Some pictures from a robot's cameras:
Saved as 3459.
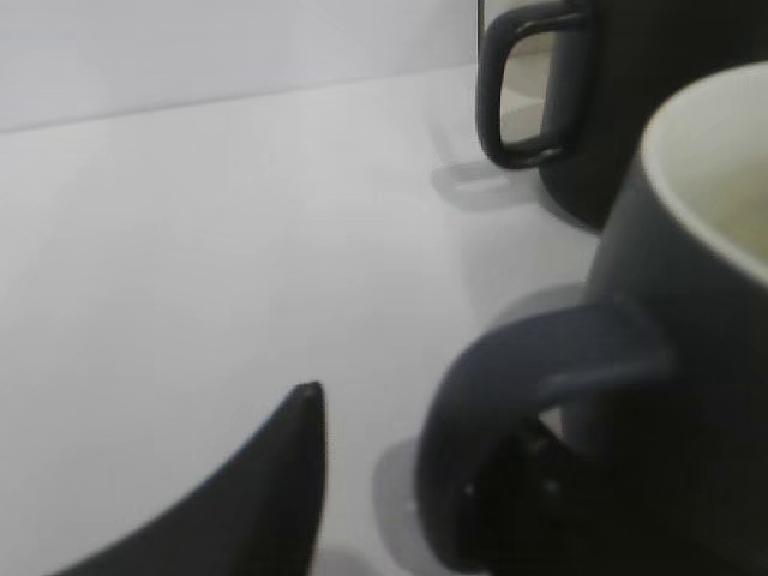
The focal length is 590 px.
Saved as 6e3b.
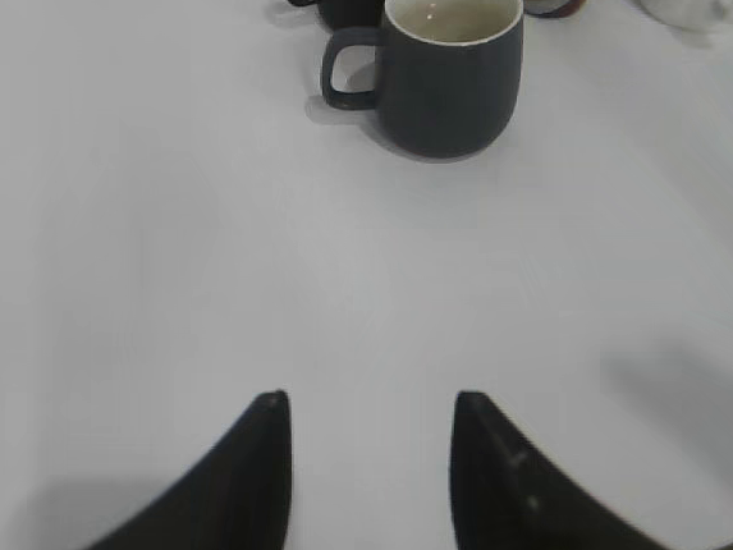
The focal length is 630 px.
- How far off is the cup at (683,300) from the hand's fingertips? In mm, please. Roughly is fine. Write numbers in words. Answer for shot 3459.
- sixty-two millimetres
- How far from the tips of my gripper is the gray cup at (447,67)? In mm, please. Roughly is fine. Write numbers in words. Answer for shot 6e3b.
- two hundred sixty-eight millimetres
